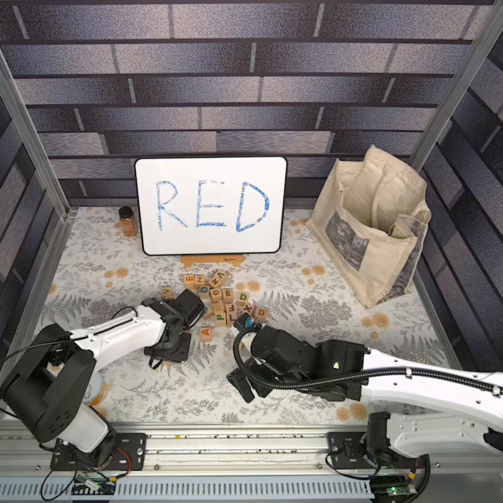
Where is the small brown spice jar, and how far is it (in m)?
(127, 222), 1.103 m
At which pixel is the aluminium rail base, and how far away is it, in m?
(472, 473), 0.764 m
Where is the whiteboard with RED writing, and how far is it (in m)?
(187, 205), 0.979 m
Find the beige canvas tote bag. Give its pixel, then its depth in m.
(370, 214), 1.055 m
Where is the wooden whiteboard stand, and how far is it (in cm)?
(187, 259), 104.3 cm
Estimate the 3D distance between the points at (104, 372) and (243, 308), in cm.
39.8
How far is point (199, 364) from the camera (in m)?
0.884
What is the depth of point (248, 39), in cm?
85.1
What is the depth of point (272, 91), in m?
0.953
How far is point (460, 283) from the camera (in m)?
0.922
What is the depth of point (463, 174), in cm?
91.4
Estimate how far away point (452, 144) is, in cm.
95.2
